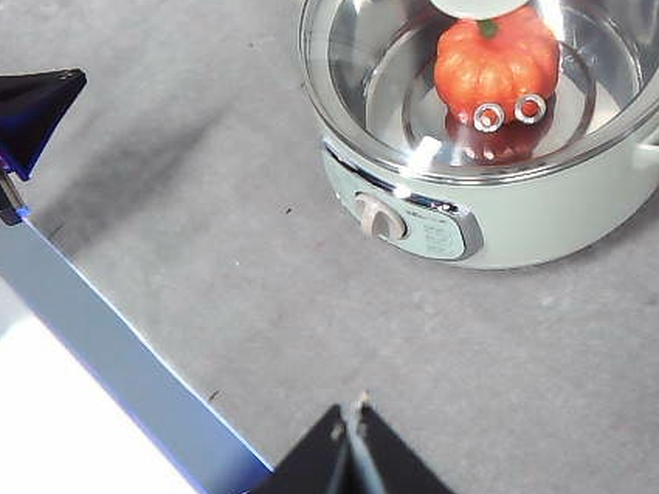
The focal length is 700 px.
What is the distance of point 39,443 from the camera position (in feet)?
1.770

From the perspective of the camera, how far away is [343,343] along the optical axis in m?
0.508

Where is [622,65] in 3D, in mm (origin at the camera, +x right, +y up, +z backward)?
(203, 125, -488)

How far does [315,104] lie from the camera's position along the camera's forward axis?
43.8 cm

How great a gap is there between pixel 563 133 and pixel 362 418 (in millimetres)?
428

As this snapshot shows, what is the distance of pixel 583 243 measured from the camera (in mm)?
454

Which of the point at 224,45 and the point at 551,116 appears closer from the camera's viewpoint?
the point at 551,116

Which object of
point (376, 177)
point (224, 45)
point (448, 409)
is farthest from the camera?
point (224, 45)

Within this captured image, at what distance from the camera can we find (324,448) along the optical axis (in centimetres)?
10.6

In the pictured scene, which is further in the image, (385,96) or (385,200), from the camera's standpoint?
(385,96)

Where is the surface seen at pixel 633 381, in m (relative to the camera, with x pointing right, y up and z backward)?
(0.196, -0.087, -0.443)

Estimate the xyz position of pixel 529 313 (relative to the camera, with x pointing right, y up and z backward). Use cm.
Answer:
(13.9, -4.6, -48.1)

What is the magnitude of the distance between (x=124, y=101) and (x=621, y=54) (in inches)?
16.86

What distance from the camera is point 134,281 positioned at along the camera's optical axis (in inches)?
22.63

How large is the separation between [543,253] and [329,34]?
202 mm

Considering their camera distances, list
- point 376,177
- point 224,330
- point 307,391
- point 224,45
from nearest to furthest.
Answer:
point 376,177
point 307,391
point 224,330
point 224,45

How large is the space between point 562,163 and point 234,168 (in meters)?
0.306

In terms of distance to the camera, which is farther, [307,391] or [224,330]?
[224,330]

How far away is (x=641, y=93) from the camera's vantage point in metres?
0.385

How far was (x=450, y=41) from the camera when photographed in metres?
0.460

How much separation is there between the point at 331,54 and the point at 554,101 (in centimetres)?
17.0

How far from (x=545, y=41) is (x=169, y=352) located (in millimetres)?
346

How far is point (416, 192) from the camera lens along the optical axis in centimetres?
40.6
